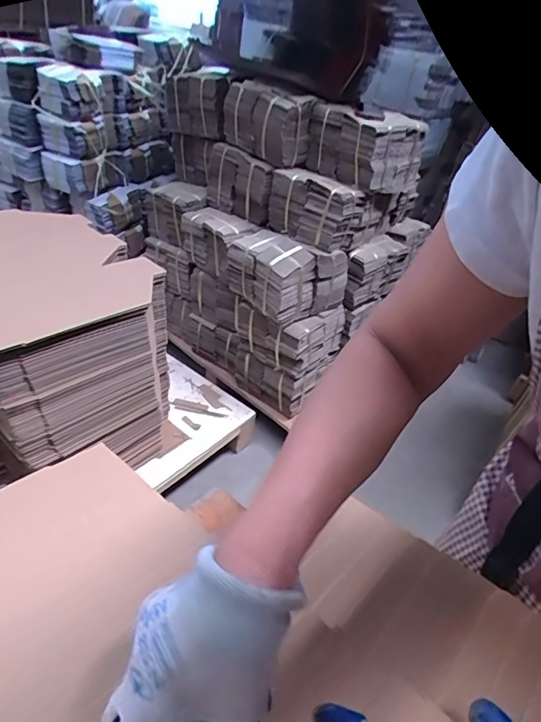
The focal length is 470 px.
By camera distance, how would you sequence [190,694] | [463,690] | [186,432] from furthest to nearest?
1. [186,432]
2. [463,690]
3. [190,694]

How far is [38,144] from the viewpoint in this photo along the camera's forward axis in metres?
1.839

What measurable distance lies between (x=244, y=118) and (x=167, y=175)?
65.0 centimetres

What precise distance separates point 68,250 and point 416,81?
1.523 metres

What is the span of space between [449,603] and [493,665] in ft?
0.180

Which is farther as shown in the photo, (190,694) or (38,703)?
(38,703)

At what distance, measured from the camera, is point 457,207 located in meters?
0.301

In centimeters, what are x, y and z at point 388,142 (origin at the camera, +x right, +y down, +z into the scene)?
(32.2, -59.7, 129.3)

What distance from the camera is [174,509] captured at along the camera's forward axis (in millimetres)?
460

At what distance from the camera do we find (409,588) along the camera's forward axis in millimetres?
417

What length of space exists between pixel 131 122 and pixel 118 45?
32.8 cm

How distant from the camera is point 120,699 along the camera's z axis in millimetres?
268

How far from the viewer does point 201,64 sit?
2.030 m

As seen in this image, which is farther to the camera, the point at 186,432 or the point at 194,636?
the point at 186,432

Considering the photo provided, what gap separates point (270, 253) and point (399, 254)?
478 millimetres

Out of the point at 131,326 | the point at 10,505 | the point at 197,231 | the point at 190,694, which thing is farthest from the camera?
the point at 197,231

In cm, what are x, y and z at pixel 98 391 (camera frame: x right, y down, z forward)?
(-36.7, 6.4, 101.0)

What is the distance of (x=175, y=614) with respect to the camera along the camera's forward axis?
10.72 inches

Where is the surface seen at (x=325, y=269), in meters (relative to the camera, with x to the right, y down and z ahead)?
(0.160, -0.265, 1.373)

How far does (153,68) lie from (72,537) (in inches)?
80.15

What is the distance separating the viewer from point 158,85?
1871 millimetres

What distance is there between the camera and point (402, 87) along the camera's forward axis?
5.944 ft

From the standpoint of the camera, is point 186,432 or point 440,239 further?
point 186,432
